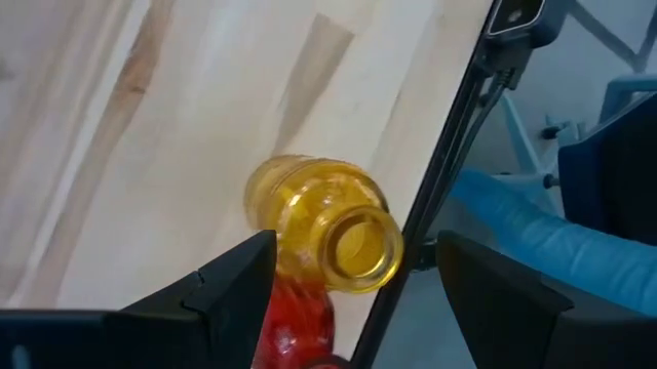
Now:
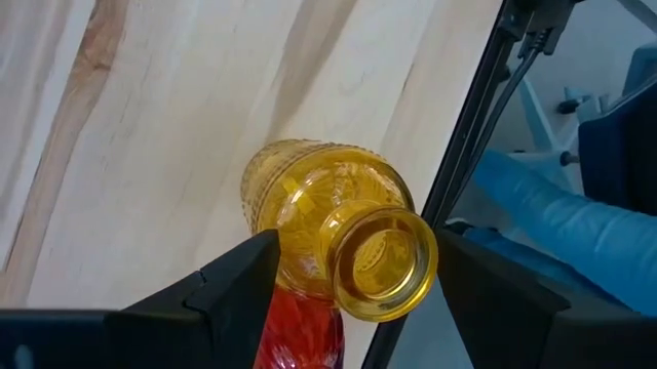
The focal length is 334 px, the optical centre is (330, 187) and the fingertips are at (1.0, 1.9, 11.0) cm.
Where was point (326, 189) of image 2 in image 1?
[319, 194]
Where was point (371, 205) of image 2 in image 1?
[351, 206]
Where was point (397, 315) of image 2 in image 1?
[374, 288]
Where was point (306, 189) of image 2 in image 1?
[302, 194]
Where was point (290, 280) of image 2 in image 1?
[288, 268]
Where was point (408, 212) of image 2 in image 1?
[381, 212]
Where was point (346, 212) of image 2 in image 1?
[332, 212]
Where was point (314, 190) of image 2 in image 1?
[308, 195]
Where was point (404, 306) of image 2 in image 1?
[380, 282]
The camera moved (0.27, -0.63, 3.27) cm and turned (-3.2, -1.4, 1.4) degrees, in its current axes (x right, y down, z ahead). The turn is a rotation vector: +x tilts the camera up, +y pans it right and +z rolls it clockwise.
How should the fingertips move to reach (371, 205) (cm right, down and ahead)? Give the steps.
Match in image 1: (351, 206)
Lens distortion: small
Corrected for the turn = (351, 206) rotated by (3.2, 1.4, -1.4) degrees = (359, 187)
Disparity in y = 187 − 205 = -18 px
Pixels from centre = 187 − 187 = 0 px
Depth = (focal length × move down − pixels from centre × move ahead) ÷ disparity = (334 × (-0.63) − 0 × 3.27) ÷ (-18) = (-210.42 − 0) ÷ (-18) = -210.42 ÷ (-18) = 11.7 cm
Right of the camera = (x − centre x) × depth ÷ focal length = (371 − 330) × 11.7 ÷ 334 = 1.4 cm
Down from the camera = (y − centre y) × depth ÷ focal length = (205 − 187) × 11.7 ÷ 334 = 0.6 cm
From the fingertips = (right, down, depth) − fingertips = (1.4, 0.6, 11.7) − (1.0, 1.9, 11.0) = (0.4, -1.3, 0.7) cm
Is that point where the fingertips would close? maybe
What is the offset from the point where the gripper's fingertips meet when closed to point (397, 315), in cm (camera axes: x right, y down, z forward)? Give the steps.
Match in image 1: (374, 288)
Lens distortion: small
Corrected for the turn = (374, 288) rotated by (3.2, 1.4, -1.4) degrees = (384, 267)
Disparity in y = 267 − 315 = -48 px
Pixels from centre = 267 − 187 = 80 px
Depth = (focal length × move down − pixels from centre × move ahead) ÷ disparity = (334 × (-0.63) − 80 × 3.27) ÷ (-48) = (-210.42 − 261.6) ÷ (-48) = -472.02 ÷ (-48) = 9.8 cm
Right of the camera = (x − centre x) × depth ÷ focal length = (397 − 330) × 9.8 ÷ 334 = 2.0 cm
Down from the camera = (y − centre y) × depth ÷ focal length = (315 − 187) × 9.8 ÷ 334 = 3.8 cm
From the fingertips = (right, down, depth) − fingertips = (2.0, 3.8, 9.8) − (1.0, 1.9, 11.0) = (1.0, 1.9, -1.2) cm
Is that point where the fingertips would close? maybe
